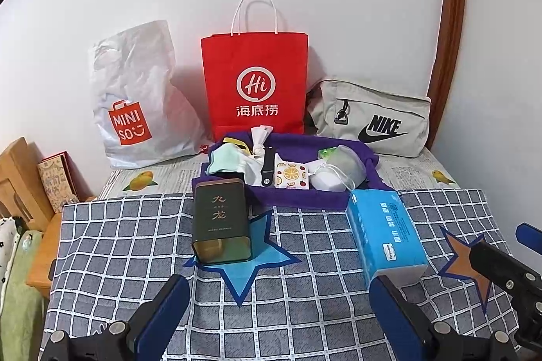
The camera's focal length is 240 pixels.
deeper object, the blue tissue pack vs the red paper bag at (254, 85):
the red paper bag
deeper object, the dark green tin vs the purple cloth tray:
the purple cloth tray
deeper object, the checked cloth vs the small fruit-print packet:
the small fruit-print packet
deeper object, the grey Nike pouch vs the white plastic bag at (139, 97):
the grey Nike pouch
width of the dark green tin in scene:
80 mm
